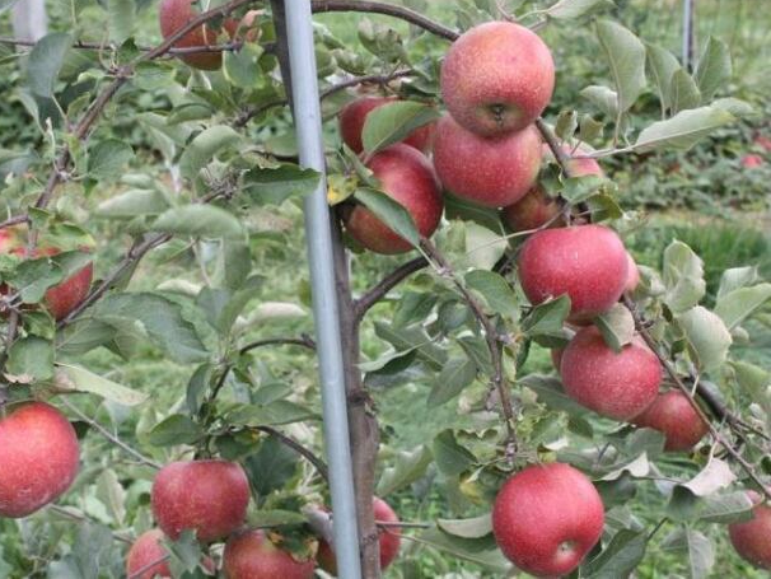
**The twig at column 491, row 344 — how long is it?
(a) 16 in (b) 4 in (c) 6 in (d) 10 in**
c

**Need depth of the ripe red apple at column 18, row 460 from the camera.
(a) 44 in (b) 73 in**
a

**distance the ripe red apple at column 18, row 460 and the twig at column 491, row 344
(a) 13 in (b) 6 in (c) 55 in (d) 27 in**
a

